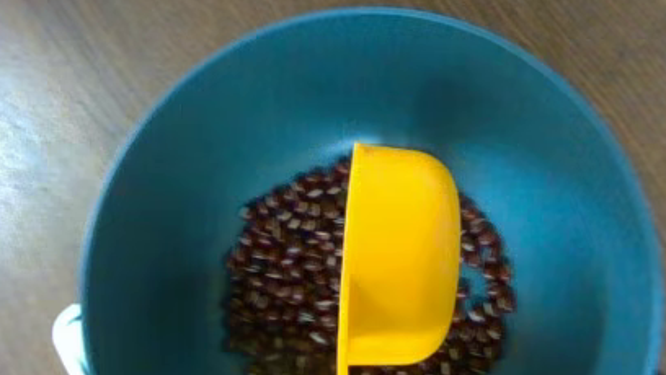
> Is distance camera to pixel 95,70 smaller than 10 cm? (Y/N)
N.
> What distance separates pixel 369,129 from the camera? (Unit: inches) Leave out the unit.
8.5
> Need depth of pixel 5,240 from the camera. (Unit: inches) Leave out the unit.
11.4
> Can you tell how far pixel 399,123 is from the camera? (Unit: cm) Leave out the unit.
21.0
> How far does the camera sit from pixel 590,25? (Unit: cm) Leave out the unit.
26.3
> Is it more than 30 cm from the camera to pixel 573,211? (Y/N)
N.
